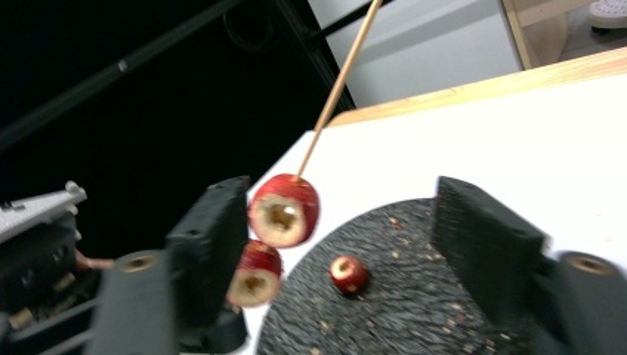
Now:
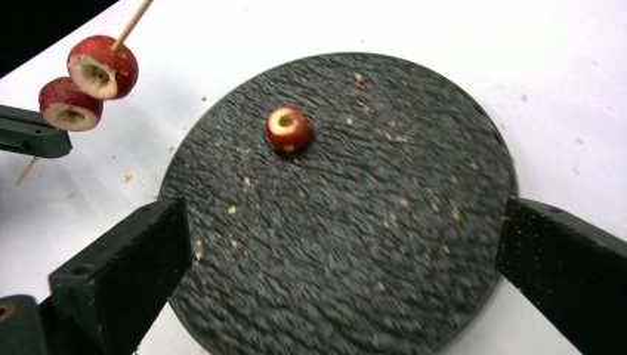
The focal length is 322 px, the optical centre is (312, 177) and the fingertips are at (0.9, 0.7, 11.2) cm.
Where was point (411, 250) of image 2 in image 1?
[475, 348]
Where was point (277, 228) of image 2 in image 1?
out of view
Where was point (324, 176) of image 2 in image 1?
[385, 304]
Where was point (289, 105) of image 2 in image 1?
[345, 256]
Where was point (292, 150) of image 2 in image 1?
[355, 289]
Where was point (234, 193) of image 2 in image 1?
[315, 337]
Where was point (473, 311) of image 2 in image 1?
out of view
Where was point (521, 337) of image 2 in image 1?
out of view
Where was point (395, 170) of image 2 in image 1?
[442, 282]
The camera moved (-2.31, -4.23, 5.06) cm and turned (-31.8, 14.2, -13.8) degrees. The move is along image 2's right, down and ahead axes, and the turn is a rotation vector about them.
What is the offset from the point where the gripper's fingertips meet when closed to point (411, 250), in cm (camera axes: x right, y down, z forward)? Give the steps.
Match in image 1: (475, 348)
Lens distortion: small
With the camera's turn undone = (475, 348) rotated by (31.8, -14.2, 13.8) degrees = (353, 170)
Parallax in y = 170 − 250 = -80 px
Pixels from centre = 170 − 177 = -7 px
Depth = (focal length × move down − pixels from centre × move ahead) ÷ parallax = (322 × (-4.23) − (-7) × 5.06) ÷ (-80) = (-1362.06 − (-35.42)) ÷ (-80) = -1326.64 ÷ (-80) = 16.6 cm
Right of the camera = (x − centre x) × depth ÷ focal length = (411 − 312) × 16.6 ÷ 322 = 5.1 cm
Down from the camera = (y − centre y) × depth ÷ focal length = (250 − 177) × 16.6 ÷ 322 = 3.8 cm
Offset = (right, down, depth) − fingertips = (5.1, 3.8, 16.6) − (0.9, 0.7, 11.2) = (4.2, 3.1, 5.4) cm
Between the fingers? no
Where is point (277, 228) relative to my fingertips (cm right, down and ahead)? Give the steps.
Match in image 1: out of view, so can't triangulate
Depth ≈ 19.4 cm
Right of the camera = (x − centre x) × depth ÷ focal length = (277 − 312) × 19.4 ÷ 322 = -2.1 cm
Down from the camera = (y − centre y) × depth ÷ focal length = (228 − 177) × 19.4 ÷ 322 = 3.1 cm
Offset = (right, down, depth) − fingertips = (-2.1, 3.1, 19.4) − (0.9, 0.7, 11.2) = (-3.0, 2.4, 8.2) cm
Between the fingers? no
